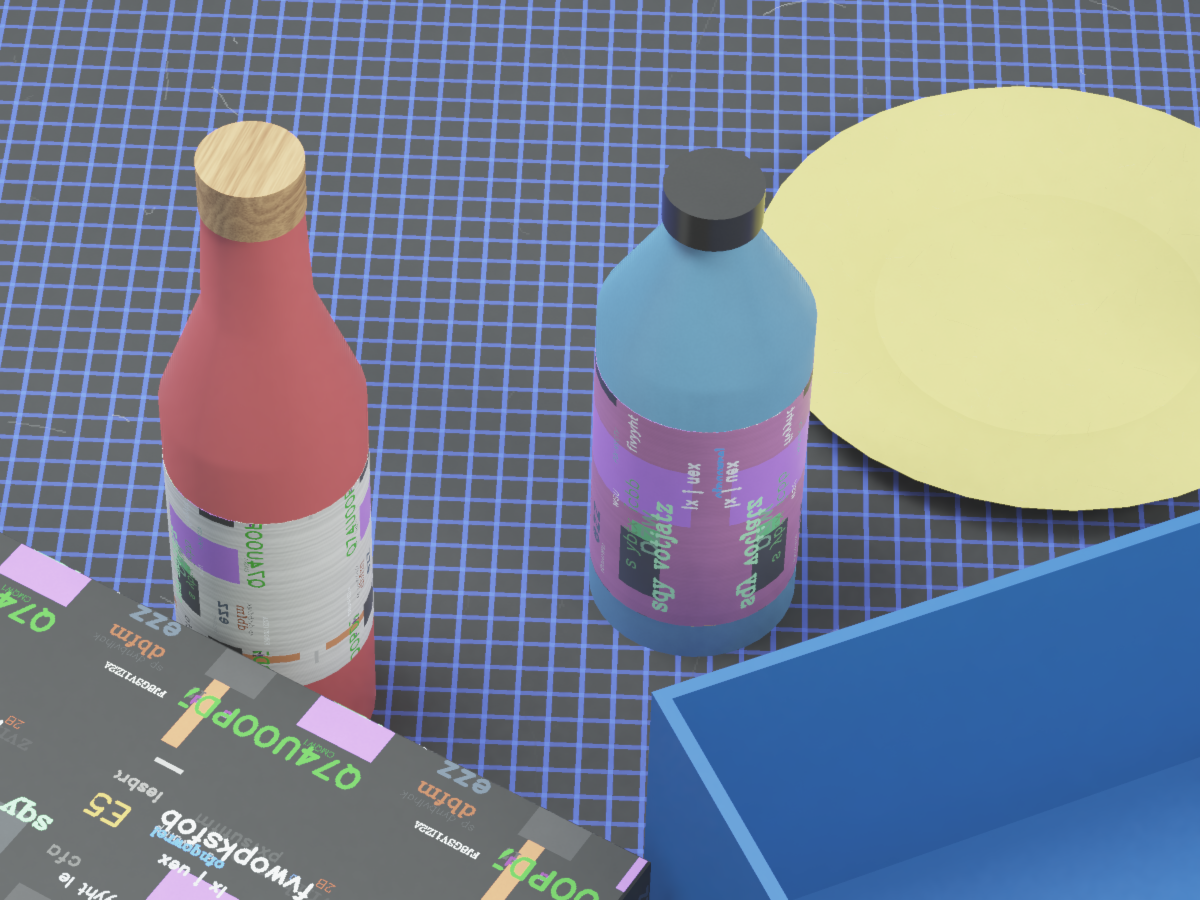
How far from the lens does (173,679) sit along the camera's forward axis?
1.238 metres

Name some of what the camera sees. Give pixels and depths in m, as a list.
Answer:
- plate (1008, 294): 1.436 m

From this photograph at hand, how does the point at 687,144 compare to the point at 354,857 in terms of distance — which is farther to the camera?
the point at 687,144

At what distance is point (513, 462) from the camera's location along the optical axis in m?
1.385

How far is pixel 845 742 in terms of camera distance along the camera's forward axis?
47.89 inches

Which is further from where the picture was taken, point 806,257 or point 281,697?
point 806,257

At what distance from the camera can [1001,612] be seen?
1.203m

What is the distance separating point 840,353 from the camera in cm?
140.6

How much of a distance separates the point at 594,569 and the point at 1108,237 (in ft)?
0.790

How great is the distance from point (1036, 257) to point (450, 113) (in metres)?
0.215

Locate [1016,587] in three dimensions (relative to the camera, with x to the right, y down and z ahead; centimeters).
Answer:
(11.8, 3.9, 119.7)

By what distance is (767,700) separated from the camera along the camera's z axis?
1185 millimetres

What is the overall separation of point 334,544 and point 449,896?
11.2 cm

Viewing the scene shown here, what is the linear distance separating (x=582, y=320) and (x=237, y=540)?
243mm

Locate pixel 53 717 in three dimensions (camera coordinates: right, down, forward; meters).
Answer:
(-0.159, 0.078, 1.228)

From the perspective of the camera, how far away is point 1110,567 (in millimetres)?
1210

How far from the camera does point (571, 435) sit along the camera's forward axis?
1.393 meters

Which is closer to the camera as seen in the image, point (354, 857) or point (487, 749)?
point (354, 857)
